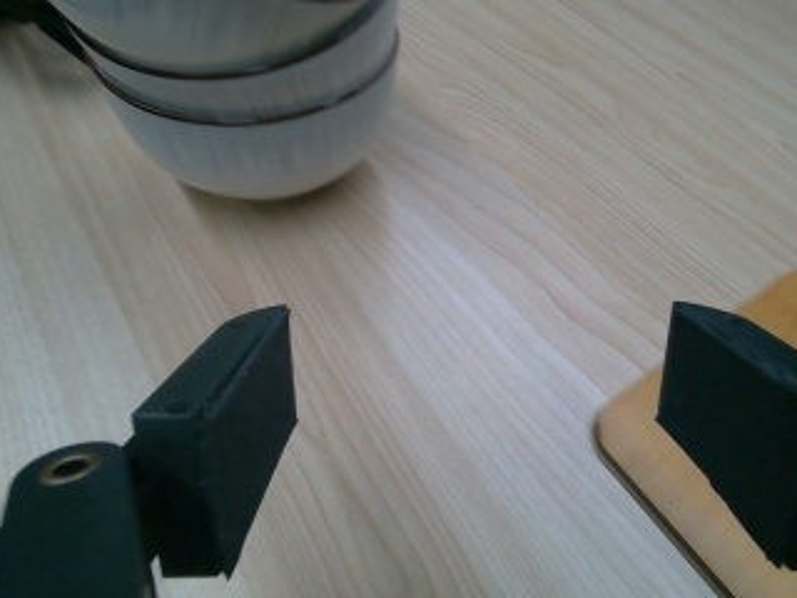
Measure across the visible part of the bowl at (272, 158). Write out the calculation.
Real size ~ 9.0 cm
Opposite edges: (140, 146), (382, 115)
Size in pixels = sqrt((382 - 140)**2 + (146 - 115)**2) = 244 px
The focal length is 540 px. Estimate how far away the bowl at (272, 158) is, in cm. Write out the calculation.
Distance = focal length * real size / size in pixels = 540 * 9.0 / 244 = 19.9 cm
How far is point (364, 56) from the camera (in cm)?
18.0
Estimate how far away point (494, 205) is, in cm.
25.0
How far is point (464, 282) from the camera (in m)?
0.222
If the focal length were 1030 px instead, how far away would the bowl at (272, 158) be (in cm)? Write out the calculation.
Distance = focal length * real size / size in pixels = 1030 * 9.0 / 244 = 38.0 cm
